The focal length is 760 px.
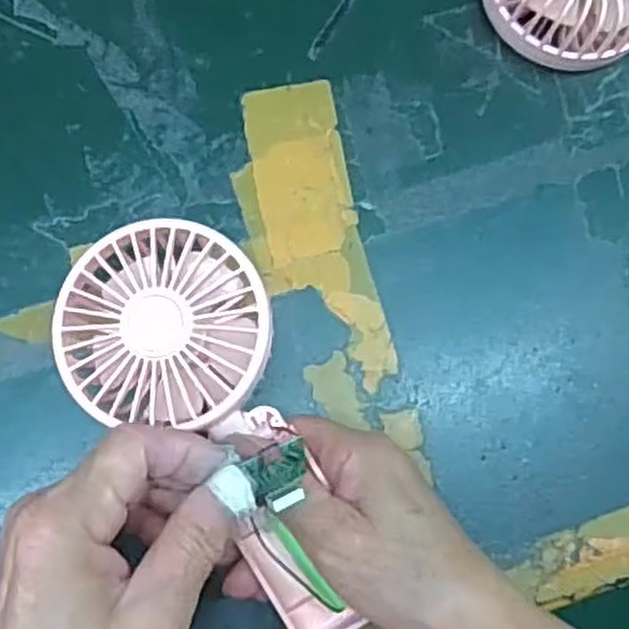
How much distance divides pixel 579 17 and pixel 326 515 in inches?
9.76

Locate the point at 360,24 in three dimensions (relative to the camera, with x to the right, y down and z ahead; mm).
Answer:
(22, -143, 383)

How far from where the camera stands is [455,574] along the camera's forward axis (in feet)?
0.869

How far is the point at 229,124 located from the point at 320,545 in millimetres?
203

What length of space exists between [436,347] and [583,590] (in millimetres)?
126

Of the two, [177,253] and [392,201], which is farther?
[392,201]

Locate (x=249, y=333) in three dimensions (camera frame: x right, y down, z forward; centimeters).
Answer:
(-2.6, 0.8, 30.0)

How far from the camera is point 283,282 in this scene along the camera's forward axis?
35.6 centimetres

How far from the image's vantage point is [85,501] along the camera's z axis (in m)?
0.229

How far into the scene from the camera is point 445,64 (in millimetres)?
385

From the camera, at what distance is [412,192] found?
37.0 centimetres

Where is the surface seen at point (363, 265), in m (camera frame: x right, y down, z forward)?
(0.022, -0.023, 0.361)

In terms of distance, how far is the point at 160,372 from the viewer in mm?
295

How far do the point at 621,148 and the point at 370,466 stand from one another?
214 mm

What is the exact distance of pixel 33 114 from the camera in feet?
1.182

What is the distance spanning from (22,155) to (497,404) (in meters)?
0.250

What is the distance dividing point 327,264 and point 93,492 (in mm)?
167

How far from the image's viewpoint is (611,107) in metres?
0.390

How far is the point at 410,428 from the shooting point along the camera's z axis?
1.145 ft
